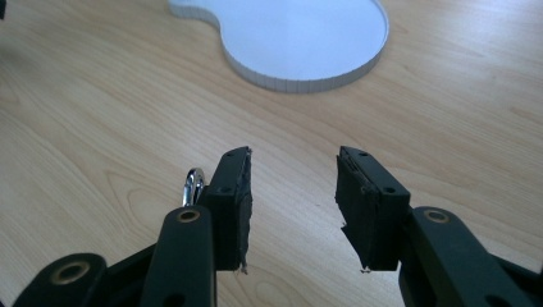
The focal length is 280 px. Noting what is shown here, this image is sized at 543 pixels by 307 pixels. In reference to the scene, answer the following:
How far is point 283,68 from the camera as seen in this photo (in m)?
0.250

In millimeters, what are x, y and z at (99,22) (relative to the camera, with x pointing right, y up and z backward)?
(-204, 157, -328)

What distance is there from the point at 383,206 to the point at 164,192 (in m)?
0.177

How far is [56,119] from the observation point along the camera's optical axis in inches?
10.02

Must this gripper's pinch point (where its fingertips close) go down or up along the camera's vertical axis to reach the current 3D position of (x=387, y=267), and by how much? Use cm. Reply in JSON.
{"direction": "down", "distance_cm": 2.4}

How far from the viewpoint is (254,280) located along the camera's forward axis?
17.6 centimetres

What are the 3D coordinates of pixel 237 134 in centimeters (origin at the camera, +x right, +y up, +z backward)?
(-2.7, 1.6, -23.3)

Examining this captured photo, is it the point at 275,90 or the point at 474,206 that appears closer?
the point at 474,206

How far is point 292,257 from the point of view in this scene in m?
0.182

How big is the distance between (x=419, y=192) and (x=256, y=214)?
4.63 inches

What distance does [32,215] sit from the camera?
0.683 feet

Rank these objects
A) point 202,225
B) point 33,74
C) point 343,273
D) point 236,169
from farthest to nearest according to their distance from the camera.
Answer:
point 33,74, point 343,273, point 236,169, point 202,225

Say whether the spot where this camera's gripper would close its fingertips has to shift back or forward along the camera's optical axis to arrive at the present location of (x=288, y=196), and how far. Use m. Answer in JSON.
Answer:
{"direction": "forward", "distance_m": 0.090}

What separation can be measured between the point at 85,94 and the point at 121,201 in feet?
0.429

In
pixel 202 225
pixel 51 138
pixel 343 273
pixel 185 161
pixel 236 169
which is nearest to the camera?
pixel 202 225

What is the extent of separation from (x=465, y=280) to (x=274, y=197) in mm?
156

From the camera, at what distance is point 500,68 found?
25.2 centimetres

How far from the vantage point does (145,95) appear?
10.34 inches

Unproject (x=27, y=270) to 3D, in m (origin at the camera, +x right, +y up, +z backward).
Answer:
(-0.166, -0.080, -0.189)

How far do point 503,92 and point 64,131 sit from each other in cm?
38.8

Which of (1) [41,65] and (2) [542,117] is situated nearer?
(2) [542,117]

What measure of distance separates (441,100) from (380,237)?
0.212 metres

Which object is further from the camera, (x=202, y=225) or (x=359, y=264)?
(x=359, y=264)

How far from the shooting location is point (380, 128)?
0.746 feet

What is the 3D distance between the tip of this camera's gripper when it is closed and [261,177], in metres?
0.101

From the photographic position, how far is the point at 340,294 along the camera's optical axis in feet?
0.556

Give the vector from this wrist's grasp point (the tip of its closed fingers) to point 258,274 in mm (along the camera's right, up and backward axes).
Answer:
(-17, -69, -66)
